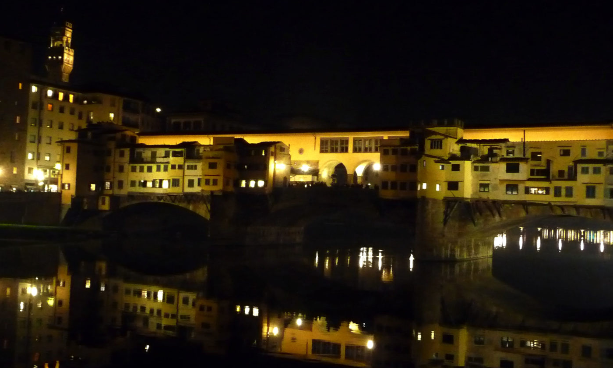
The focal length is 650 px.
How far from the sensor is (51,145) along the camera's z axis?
2844 inches

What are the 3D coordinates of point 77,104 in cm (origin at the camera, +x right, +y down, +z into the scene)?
(-2656, -916, 7466)

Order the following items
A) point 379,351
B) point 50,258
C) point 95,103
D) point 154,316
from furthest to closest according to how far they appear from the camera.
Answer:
1. point 95,103
2. point 50,258
3. point 154,316
4. point 379,351

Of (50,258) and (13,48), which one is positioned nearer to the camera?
(50,258)

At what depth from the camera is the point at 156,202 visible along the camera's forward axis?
61.9 metres

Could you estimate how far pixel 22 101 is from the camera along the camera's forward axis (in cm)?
6837

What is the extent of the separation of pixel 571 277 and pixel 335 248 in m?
26.3

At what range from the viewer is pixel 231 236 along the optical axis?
56978 mm

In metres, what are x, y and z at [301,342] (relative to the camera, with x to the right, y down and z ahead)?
(-0.16, 5.24, 21.54)

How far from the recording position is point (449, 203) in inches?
1935

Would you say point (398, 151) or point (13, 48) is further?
point (13, 48)

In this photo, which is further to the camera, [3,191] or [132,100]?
[132,100]

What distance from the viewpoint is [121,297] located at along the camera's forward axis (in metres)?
29.8

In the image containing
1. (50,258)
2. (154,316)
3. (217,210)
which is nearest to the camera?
(154,316)

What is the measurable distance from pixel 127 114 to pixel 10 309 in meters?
55.7

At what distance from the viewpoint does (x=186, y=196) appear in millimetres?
60425

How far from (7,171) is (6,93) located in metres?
8.16

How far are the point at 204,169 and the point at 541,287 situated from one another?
31799 millimetres

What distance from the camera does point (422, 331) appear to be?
2471 centimetres

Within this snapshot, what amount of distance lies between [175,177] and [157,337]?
41994 mm

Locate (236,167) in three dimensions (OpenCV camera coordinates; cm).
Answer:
(-645, -154, 5949)

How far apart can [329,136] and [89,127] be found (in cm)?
2608

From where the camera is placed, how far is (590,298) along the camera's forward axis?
35.8 meters
